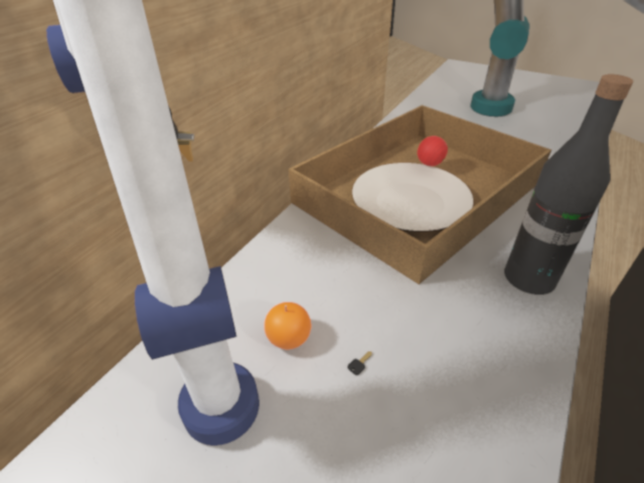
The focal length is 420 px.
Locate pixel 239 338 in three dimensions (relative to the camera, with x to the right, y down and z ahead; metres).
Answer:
(-0.111, 0.131, 0.563)

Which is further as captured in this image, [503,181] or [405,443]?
[503,181]

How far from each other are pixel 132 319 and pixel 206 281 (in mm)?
584

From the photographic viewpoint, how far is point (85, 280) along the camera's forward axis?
2.362 ft

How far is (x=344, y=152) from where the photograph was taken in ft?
2.728

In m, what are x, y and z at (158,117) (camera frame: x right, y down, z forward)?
(-0.116, -0.088, 0.295)

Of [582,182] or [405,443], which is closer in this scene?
[405,443]

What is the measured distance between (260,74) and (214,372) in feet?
2.443

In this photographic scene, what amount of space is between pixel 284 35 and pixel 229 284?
0.646m

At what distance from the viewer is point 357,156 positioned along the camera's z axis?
0.868 m

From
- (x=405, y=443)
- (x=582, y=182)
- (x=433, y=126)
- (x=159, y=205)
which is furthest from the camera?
(x=433, y=126)

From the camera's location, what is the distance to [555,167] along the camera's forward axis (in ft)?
1.668

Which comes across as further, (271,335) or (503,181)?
(503,181)

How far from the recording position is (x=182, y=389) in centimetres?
46.9

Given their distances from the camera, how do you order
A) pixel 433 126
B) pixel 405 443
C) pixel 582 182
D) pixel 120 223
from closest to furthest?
pixel 405 443 → pixel 582 182 → pixel 120 223 → pixel 433 126

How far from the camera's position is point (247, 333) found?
0.569m

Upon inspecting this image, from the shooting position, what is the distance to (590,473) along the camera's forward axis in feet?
3.799

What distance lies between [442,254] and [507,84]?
2.100ft

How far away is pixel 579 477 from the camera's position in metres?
1.151

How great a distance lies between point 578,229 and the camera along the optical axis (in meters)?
0.534

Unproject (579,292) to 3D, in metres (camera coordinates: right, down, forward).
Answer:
(0.380, 0.075, 0.617)

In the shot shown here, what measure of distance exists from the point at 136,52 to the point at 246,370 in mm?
349

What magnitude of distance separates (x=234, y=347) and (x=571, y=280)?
1.668 ft
